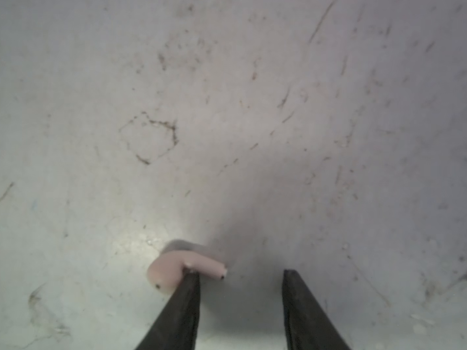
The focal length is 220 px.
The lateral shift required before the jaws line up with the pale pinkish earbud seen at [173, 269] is 1.2 inches to the left.
